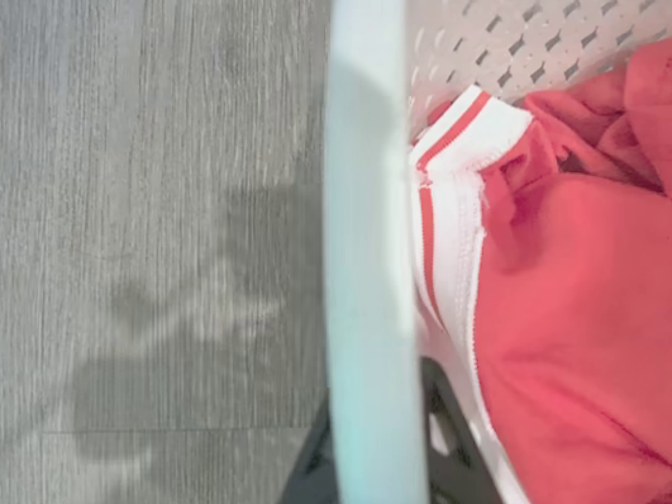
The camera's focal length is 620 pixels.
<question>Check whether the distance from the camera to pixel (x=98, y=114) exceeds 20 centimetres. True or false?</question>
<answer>true</answer>
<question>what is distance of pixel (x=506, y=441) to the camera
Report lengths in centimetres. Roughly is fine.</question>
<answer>approx. 16 centimetres</answer>
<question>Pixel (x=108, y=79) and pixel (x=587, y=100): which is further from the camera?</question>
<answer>pixel (x=108, y=79)</answer>
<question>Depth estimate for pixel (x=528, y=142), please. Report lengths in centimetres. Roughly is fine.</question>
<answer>approx. 18 centimetres</answer>
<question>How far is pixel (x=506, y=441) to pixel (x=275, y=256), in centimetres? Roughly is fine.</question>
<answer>approx. 14 centimetres</answer>
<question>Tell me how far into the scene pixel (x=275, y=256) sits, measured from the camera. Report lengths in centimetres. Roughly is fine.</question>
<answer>approx. 27 centimetres</answer>
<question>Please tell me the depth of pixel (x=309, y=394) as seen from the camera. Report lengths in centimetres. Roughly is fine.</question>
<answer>approx. 27 centimetres</answer>
